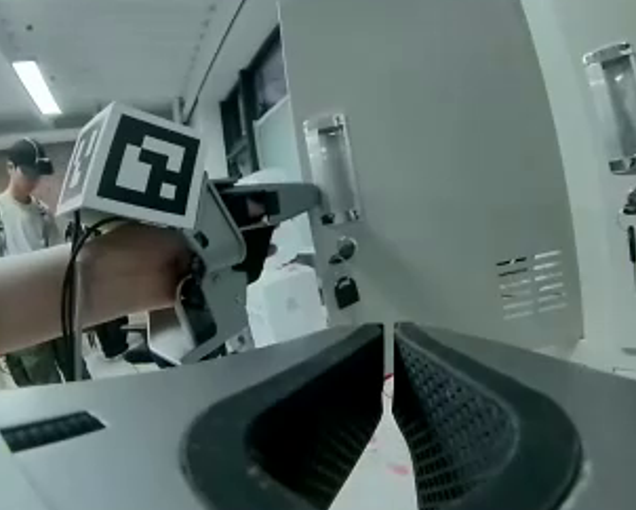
the spot at pixel (373,272)-the spot at pixel (125,190) closer to camera: The spot at pixel (125,190).
measured depth of the spot at pixel (521,9): 8.1 inches.
the spot at pixel (95,247) z distance from camera: 7.5 inches.
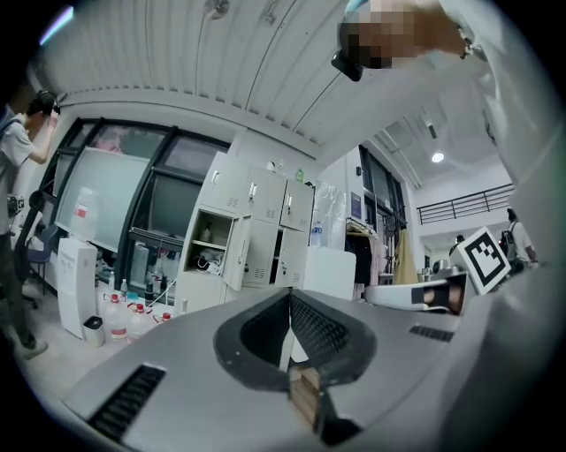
the spot at pixel (309,197)-the spot at pixel (370,155) closer to camera: The spot at pixel (309,197).
measured depth of the spot at pixel (363,205): 93.0 inches.
the spot at pixel (338,170) z distance from camera: 86.5 inches.
